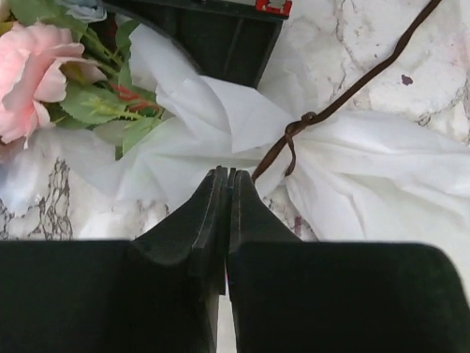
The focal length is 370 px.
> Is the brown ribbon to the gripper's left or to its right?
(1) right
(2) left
(1) right
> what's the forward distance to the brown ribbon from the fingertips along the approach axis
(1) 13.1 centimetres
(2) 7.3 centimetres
(2) 7.3 centimetres
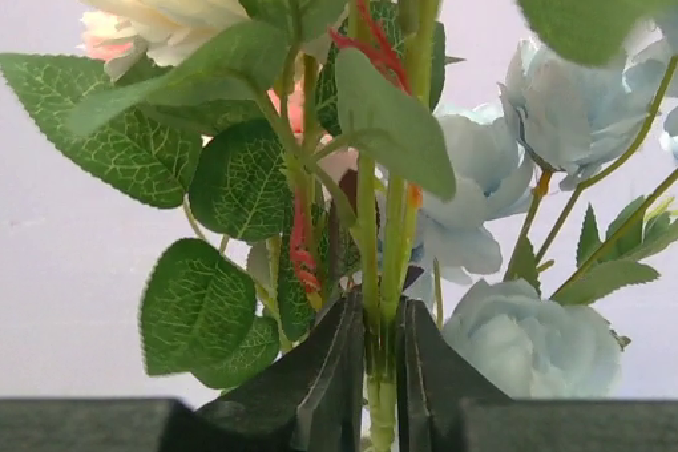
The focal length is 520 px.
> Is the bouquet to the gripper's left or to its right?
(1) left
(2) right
(1) left
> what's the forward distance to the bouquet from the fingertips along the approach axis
1.8 centimetres.
